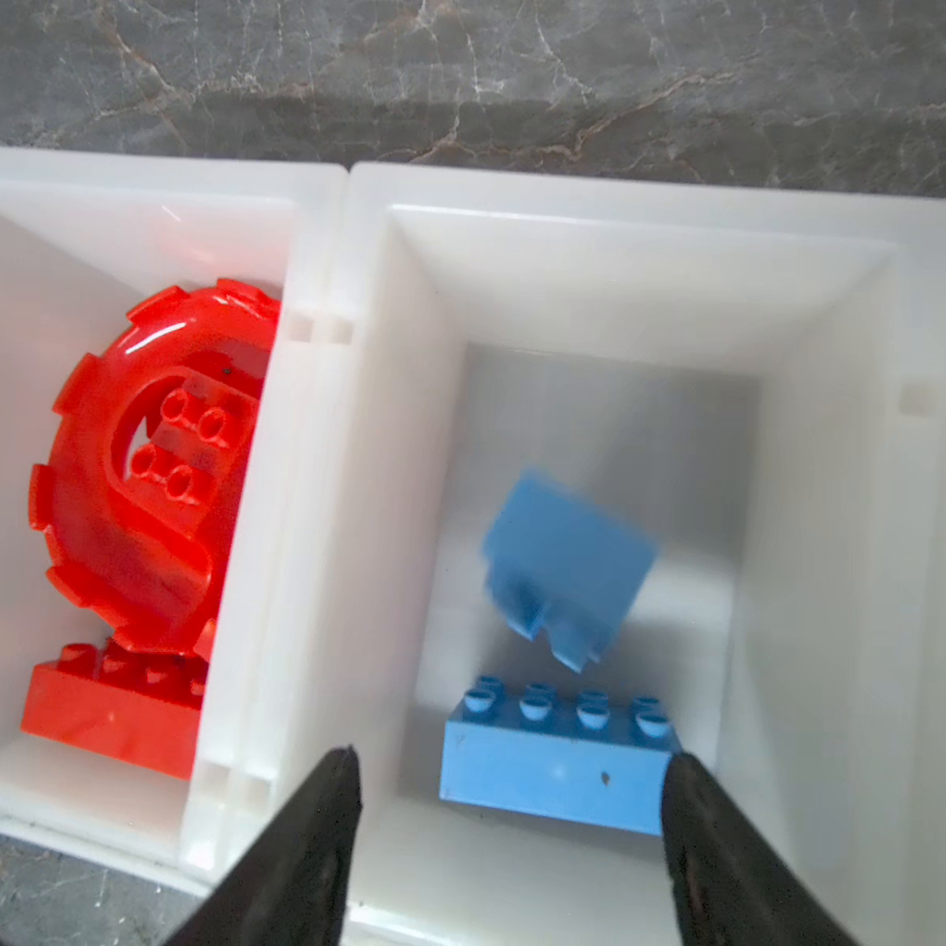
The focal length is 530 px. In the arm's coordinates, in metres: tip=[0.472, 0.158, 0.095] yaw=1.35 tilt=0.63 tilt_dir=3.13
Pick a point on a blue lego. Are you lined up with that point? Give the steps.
Blue lego: pixel (547, 757)
Where the gripper would land if it went straight down: (539, 693)
Offset right in the image ≈ 0.004 m
Offset up in the image ≈ -0.011 m
Image right, in the arm's axes = (cos(yaw), sin(yaw)) = (cos(1.35), sin(1.35)) = (0.219, 0.976)
Image up, in the arm's axes = (-sin(yaw), cos(yaw)) = (-0.976, 0.219)
Move = offset right * image right + offset up * image up = 0.004 * (0.219, 0.976) + (-0.011) * (-0.976, 0.219) = (0.012, 0.001) m
Target = tip + move = (0.472, 0.158) + (0.012, 0.001) = (0.484, 0.159) m
Distance to move = sqrt(0.012^2 + 0.001^2) = 0.012 m
Lined up (within 0.02 m)? 0.012 < 0.02, so yes
